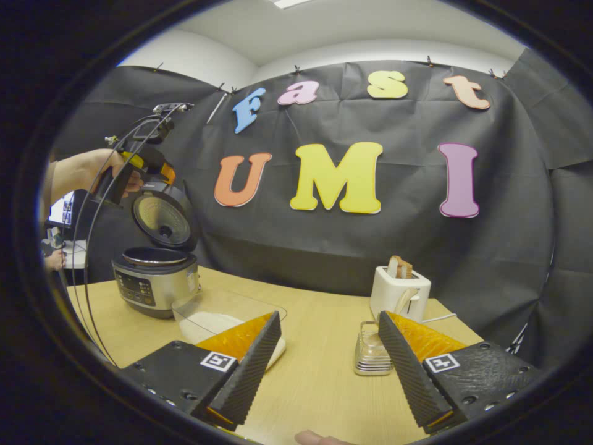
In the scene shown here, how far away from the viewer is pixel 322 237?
0.750 meters

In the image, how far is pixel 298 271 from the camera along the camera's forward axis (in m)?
0.790

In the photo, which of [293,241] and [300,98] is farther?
[300,98]

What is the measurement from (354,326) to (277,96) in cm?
132.0

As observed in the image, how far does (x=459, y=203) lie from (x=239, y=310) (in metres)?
0.780

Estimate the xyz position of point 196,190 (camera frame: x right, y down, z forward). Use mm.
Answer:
(-597, -228, 1097)

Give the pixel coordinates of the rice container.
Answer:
[227,321]

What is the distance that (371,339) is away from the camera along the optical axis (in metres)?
0.282

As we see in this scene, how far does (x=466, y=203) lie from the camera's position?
1.659 feet

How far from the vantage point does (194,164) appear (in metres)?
1.154

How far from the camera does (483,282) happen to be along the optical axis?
0.457m

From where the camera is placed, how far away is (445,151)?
544 millimetres

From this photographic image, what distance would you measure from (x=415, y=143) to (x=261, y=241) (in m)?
0.768

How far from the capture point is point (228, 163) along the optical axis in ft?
3.357

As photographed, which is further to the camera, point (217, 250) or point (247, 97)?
point (247, 97)

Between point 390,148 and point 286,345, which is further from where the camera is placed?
point 390,148

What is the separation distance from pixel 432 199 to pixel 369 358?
586 millimetres

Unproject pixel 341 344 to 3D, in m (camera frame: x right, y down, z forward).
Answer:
(0.092, 0.306, 0.367)
